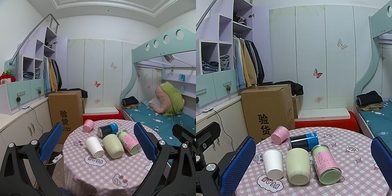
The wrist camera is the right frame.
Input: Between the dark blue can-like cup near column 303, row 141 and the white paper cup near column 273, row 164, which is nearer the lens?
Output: The white paper cup.
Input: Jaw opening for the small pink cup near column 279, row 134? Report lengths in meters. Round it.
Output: 0.09 m.
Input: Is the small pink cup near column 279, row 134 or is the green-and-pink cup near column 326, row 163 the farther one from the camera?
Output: The small pink cup.
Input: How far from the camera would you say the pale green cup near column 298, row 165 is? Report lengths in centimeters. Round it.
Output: 37 cm.
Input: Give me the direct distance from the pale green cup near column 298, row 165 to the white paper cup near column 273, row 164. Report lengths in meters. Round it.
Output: 0.09 m.
